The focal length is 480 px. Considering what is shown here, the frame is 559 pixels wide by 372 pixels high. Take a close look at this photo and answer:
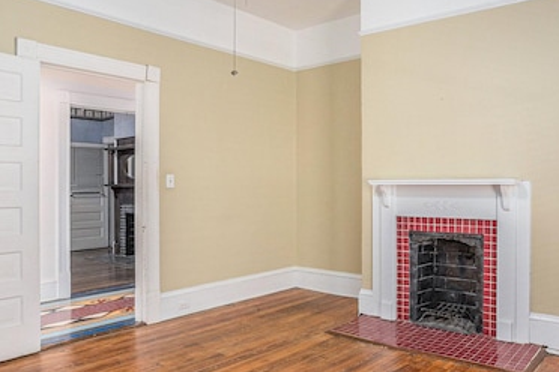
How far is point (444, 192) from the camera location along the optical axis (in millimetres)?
3847

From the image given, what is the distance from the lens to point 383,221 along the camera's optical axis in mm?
4236

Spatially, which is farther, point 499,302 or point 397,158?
point 397,158

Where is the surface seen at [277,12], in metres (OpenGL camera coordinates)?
(0.00, 1.85, -5.15)

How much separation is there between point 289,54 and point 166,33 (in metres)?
1.60

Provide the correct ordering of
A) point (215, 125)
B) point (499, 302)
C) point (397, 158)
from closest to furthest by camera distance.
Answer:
point (499, 302) → point (397, 158) → point (215, 125)

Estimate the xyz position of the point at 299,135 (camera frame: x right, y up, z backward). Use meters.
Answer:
(0.27, 0.61, -5.78)

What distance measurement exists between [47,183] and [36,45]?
211cm

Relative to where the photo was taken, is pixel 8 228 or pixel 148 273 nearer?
pixel 8 228

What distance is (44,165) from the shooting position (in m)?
5.52

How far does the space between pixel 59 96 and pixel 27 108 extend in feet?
6.91

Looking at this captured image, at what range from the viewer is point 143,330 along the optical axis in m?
4.26

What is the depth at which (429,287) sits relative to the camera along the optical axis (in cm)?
411

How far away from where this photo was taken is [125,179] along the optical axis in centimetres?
955

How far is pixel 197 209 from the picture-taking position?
4.85m

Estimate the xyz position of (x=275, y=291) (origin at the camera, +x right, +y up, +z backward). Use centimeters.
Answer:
(-2, -121, -548)

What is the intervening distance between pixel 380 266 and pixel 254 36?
2.85 metres

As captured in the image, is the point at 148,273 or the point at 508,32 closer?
the point at 508,32

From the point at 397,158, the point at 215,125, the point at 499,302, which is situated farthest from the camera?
the point at 215,125

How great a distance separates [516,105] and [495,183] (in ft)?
2.11

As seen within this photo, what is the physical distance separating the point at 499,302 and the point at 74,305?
418cm

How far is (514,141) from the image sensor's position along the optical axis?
11.4 feet

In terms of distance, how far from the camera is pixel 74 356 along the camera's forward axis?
3693mm
